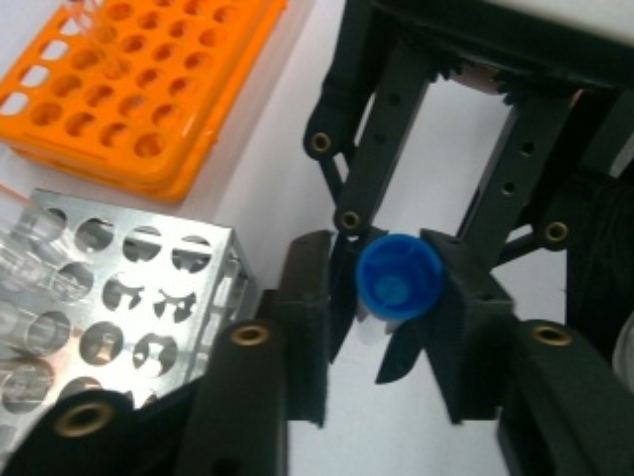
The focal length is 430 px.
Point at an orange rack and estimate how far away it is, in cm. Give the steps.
Location: (119, 127)
Edge pixels: (48, 24), (224, 115)
Apparent size = sqrt((224 - 48)^2 + (115 - 24)^2) = 198 px
Actual size ≈ 12.6 cm
Distance from the camera = focal length * actual size / apparent size = 430 * 12.6 / 198 = 27.4 cm
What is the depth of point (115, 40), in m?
0.277
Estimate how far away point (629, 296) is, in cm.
38.9
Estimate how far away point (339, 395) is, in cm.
25.0
